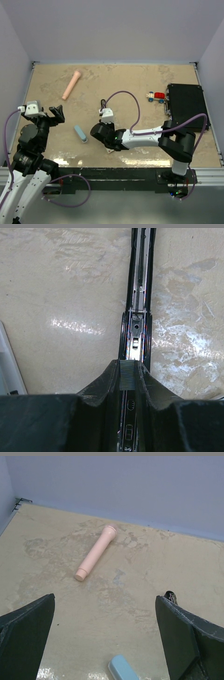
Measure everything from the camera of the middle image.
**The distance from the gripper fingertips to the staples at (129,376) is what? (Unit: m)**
0.011

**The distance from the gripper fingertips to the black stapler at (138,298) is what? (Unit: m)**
0.067

